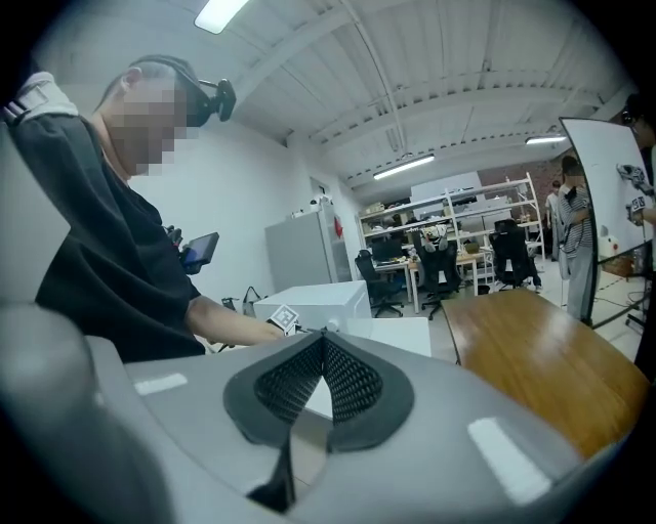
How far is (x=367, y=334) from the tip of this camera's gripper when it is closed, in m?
0.624

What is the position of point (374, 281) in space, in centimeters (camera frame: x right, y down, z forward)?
(73.7, 36.3, 233.1)

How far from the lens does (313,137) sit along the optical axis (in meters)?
1.895

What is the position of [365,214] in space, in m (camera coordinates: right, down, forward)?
(0.846, -0.972, 3.296)

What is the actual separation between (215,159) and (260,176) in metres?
0.485

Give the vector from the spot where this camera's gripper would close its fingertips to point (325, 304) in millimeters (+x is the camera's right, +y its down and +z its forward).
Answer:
(2, 94, 377)

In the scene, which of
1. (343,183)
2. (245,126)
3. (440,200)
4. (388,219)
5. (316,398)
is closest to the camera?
(316,398)

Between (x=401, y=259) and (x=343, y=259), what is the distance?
2044mm

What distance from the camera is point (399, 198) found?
13.699 feet

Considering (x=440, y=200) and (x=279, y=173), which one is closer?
(x=279, y=173)

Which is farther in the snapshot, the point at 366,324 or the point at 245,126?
the point at 245,126

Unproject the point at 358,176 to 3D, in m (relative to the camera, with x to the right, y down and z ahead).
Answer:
(0.742, -1.948, 3.404)

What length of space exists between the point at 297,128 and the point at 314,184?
86.4 centimetres

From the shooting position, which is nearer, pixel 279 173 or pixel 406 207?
pixel 279 173

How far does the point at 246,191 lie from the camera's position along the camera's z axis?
1273mm

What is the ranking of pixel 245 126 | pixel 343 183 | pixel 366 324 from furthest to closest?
pixel 343 183, pixel 245 126, pixel 366 324

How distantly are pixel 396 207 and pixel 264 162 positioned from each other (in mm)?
2602

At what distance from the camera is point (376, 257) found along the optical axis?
314.7cm

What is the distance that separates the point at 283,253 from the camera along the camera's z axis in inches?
47.13

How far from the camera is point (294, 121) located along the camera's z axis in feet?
5.123

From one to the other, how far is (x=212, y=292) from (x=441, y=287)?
241.4 cm

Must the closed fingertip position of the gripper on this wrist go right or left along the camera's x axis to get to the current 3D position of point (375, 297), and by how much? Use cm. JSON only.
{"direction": "right", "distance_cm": 76.8}

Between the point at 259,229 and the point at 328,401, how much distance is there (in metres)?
1.358

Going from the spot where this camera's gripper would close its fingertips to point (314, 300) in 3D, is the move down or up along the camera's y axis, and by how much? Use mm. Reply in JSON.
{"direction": "down", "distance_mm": 100}

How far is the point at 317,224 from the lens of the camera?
3.553 ft

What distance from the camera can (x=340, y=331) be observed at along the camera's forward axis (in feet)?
1.544

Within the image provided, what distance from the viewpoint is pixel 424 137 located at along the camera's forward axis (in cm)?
208.4
